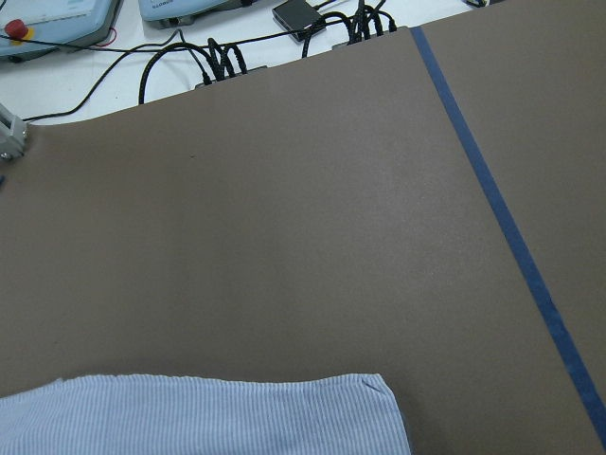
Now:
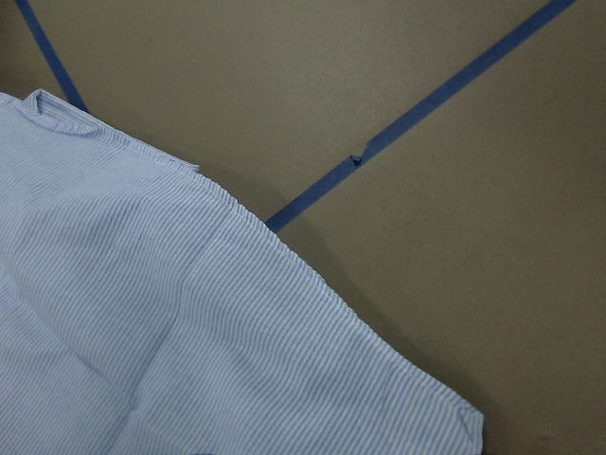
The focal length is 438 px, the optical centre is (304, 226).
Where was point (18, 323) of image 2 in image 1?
out of view
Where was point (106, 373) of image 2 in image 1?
out of view
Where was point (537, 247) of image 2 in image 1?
out of view
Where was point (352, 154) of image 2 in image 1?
out of view
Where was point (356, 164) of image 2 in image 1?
out of view
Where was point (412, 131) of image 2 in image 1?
out of view
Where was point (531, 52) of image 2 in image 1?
out of view
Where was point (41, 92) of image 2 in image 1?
out of view
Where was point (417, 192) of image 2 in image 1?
out of view
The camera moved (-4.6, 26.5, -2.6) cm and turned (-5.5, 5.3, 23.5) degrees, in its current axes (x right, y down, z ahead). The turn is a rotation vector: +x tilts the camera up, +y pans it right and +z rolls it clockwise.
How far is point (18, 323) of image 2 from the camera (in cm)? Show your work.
In image 1: out of view, so can't triangulate
Depth ≈ 27.6 cm
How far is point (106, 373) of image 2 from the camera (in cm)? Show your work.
In image 1: out of view, so can't triangulate
Depth ≈ 24.4 cm
